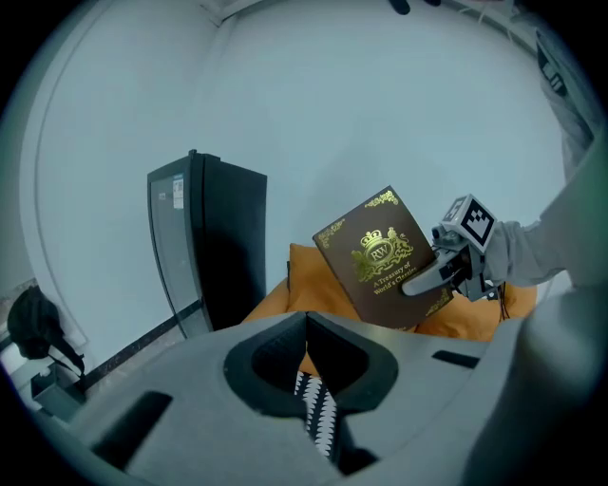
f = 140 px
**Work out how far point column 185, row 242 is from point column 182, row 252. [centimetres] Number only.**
5.1

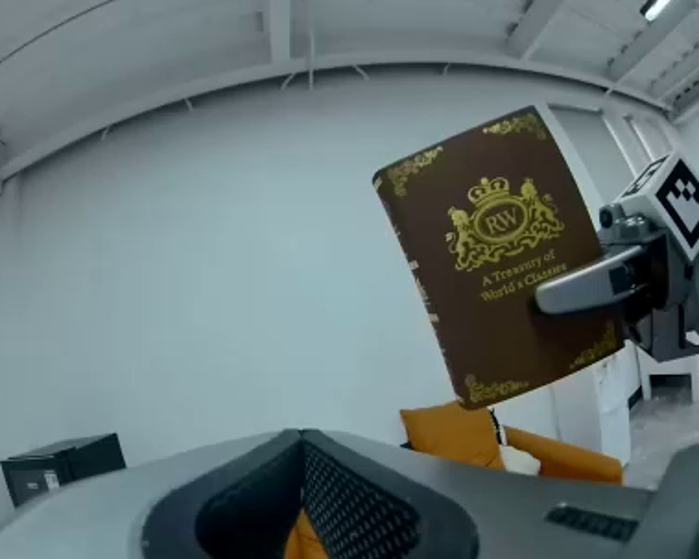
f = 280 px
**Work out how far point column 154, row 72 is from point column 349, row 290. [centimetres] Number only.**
157.6

